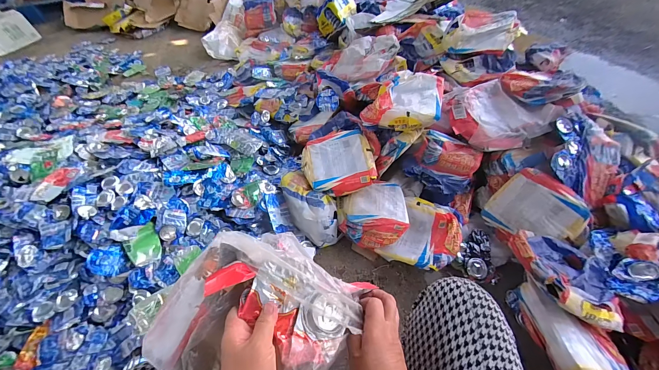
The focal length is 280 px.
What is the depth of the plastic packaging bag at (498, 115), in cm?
102.2
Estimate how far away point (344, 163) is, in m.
1.014
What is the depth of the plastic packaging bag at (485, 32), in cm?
119.0
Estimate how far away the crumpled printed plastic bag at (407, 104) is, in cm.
105.4
